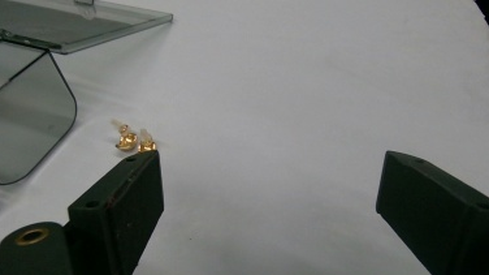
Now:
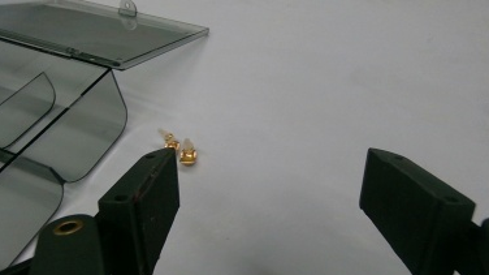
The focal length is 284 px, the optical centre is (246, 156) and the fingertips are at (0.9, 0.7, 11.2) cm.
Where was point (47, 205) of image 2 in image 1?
out of view
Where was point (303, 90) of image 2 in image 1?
[278, 76]
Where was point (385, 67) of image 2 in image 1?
[364, 50]
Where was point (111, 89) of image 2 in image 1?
[53, 77]
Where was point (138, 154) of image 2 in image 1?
[90, 150]
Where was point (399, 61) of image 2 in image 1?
[378, 44]
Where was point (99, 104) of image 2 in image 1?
[40, 95]
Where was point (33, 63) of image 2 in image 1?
out of view
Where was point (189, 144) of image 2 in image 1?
[147, 135]
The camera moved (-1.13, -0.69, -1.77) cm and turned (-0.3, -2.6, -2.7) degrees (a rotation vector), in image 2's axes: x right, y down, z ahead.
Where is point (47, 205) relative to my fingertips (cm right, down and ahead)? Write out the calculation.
Same point in image 1: out of view, so can't triangulate
Depth by eye: about 14.8 cm
Right of the camera = (x - centre x) * depth / focal length = (47 - 246) * 14.8 / 284 = -10.4 cm
Down from the camera = (y - centre y) * depth / focal length = (205 - 156) * 14.8 / 284 = 2.6 cm
Offset = (right, down, depth) - fingertips = (-10.4, 2.6, 14.8) - (0.9, 0.7, 11.2) = (-11.3, 1.9, 3.6) cm
If I closed now, would that point be between the fingertips? no
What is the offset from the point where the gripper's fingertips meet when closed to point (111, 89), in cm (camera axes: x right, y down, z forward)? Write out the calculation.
Same point in image 1: (53, 77)
Lens distortion: small
Without the rotation = (53, 77) rotated by (0.3, 2.6, 2.7) degrees = (75, 69)
Parallax in x = 75 - 111 = -36 px
Pixels from centre = 75 - 246 = -171 px
Depth = (focal length * move right - pixels from centre * move ahead) / parallax = (284 * (-1.13) - (-171) * (-1.77)) / (-36) = (-320.92 - 302.67) / (-36) = -623.59 / (-36) = 17.3 cm
Right of the camera = (x - centre x) * depth / focal length = (111 - 246) * 17.3 / 284 = -8.2 cm
Down from the camera = (y - centre y) * depth / focal length = (89 - 156) * 17.3 / 284 = -4.1 cm
Offset = (right, down, depth) - fingertips = (-8.2, -4.1, 17.3) - (0.9, 0.7, 11.2) = (-9.1, -4.8, 6.1) cm
If I closed now, would that point be between the fingertips? no
